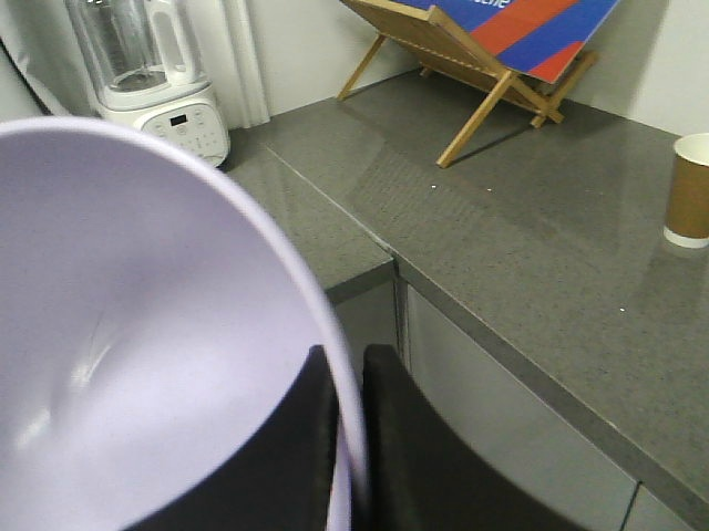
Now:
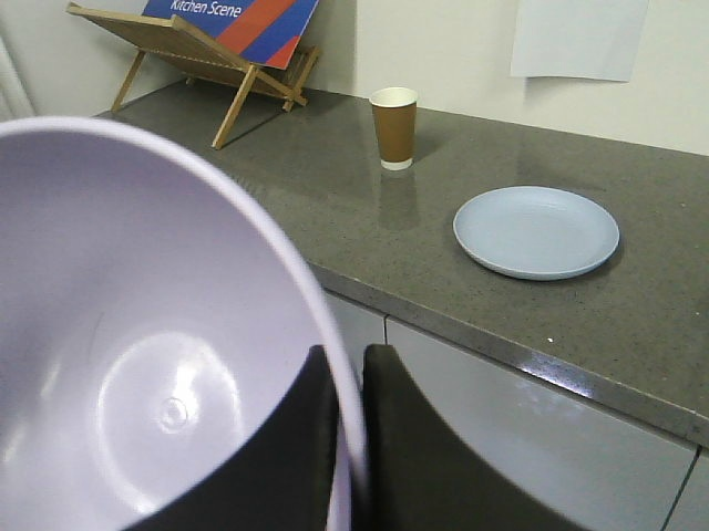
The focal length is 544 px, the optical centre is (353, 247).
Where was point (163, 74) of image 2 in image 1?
[398, 62]
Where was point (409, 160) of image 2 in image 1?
[705, 240]
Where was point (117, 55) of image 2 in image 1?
[356, 37]
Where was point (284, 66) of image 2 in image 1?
[551, 80]
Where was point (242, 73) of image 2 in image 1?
[493, 79]
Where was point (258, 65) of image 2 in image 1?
[516, 72]
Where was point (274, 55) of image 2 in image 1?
[541, 64]
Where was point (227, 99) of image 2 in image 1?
[464, 101]
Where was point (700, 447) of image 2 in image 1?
out of view
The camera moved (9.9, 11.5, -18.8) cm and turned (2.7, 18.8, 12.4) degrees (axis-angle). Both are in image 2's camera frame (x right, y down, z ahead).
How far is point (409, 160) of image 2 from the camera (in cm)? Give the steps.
In image 1: (705, 240)
Lens distortion: small
Without the rotation = (705, 240) rotated by (-2.7, -18.8, -12.4) degrees = (485, 217)
Shift in x = 485 − 409 = 76 px
Pixels from centre = 485 − 353 = 132 px
Depth = (focal length × move right − pixels from centre × move ahead) / shift = (544 × 9.9 − 132 × (-18.8)) / 76 = (5385.6 − (-2481.6)) / 76 = 7867.2 / 76 = 103.5 cm
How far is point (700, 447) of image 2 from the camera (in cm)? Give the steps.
In image 1: out of view, so can't triangulate
Estimated depth ≈ 57.6 cm
